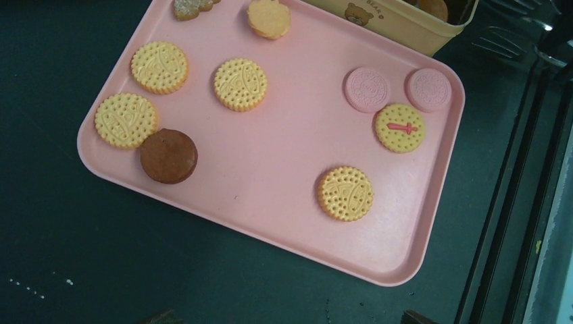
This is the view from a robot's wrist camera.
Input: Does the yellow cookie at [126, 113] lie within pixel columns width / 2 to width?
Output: No.
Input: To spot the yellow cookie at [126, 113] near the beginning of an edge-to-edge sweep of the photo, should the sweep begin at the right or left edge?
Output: Left.
